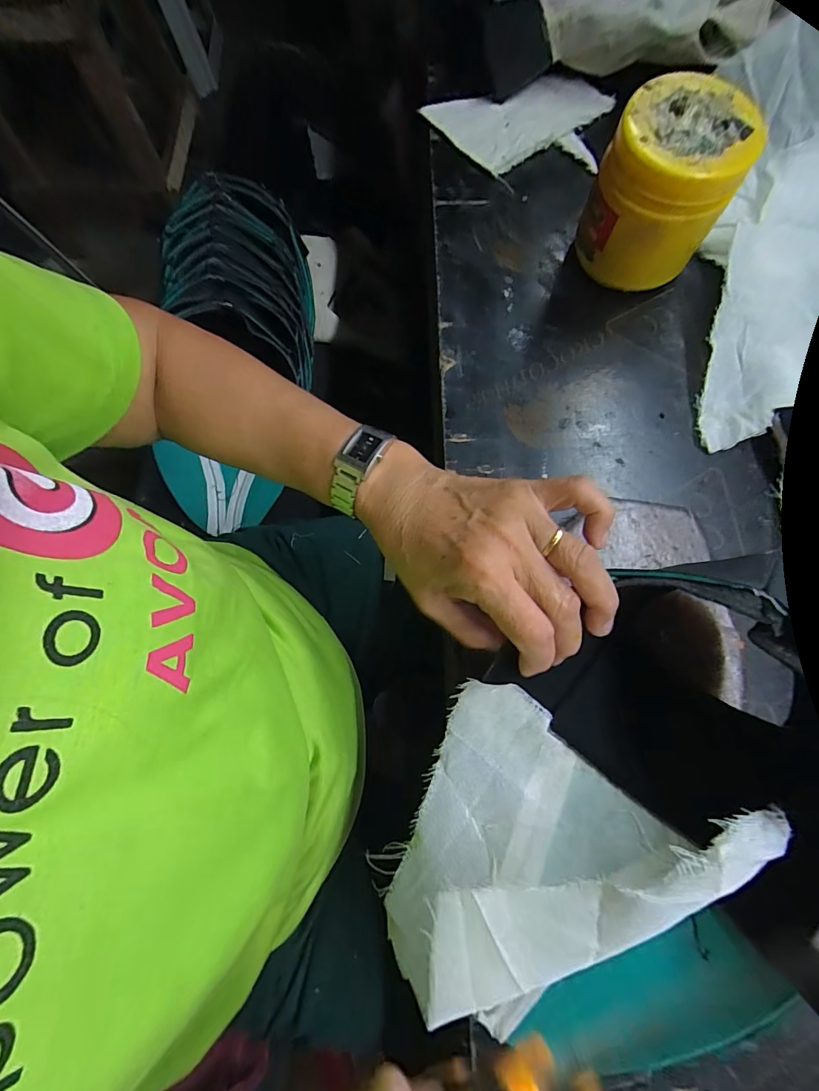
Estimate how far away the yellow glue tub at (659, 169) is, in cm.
32.0
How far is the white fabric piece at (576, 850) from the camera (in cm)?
21.8
